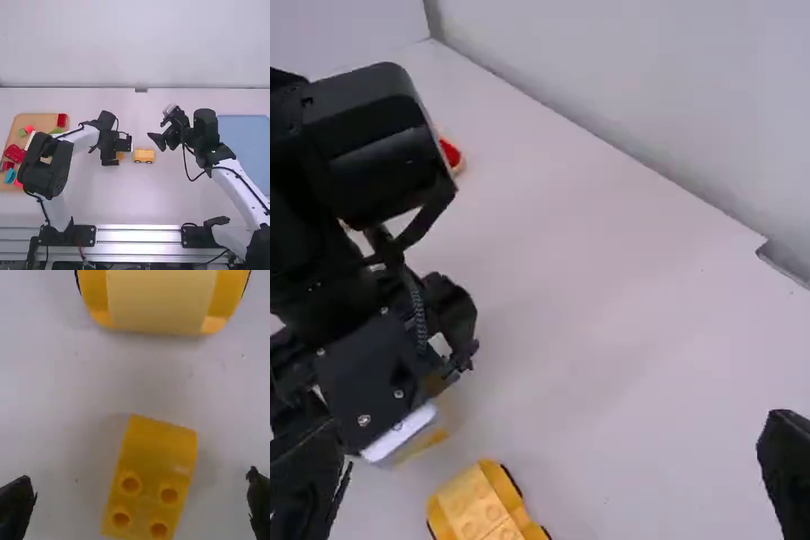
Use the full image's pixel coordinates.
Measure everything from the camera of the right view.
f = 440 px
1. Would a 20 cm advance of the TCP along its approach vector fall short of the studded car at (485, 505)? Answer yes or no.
No.
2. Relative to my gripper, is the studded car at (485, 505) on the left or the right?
The side of the gripper that the studded car at (485, 505) is on is the left.
